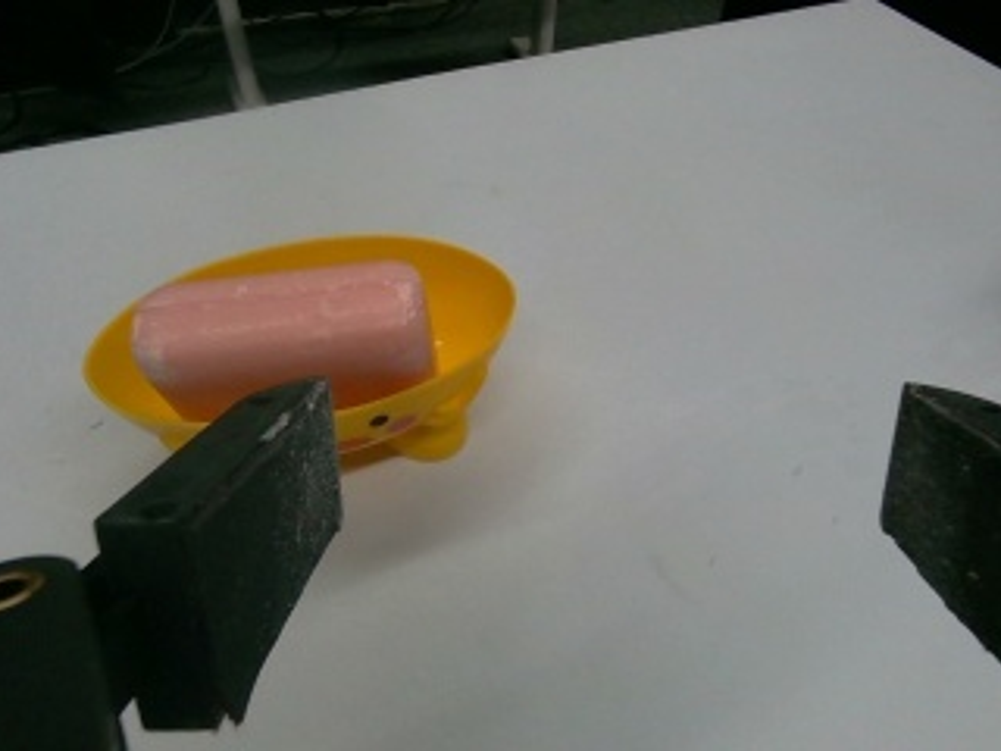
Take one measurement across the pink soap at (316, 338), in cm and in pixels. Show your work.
Physical size ≈ 7.6 cm
Edge pixels: (137, 359), (429, 326)
Size in pixels = √((429 - 137)² + (359 - 326)²) = 294 px
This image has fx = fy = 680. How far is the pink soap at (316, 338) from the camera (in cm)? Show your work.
Distance from the camera = focal length × physical size / size in pixels = 680 × 7.6 / 294 = 17.6 cm
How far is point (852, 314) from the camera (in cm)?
31.7
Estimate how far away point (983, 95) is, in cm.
47.6
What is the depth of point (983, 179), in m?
0.403
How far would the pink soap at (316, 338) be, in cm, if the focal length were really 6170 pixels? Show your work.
Distance from the camera = focal length × physical size / size in pixels = 6170 × 7.6 / 294 = 159.5 cm
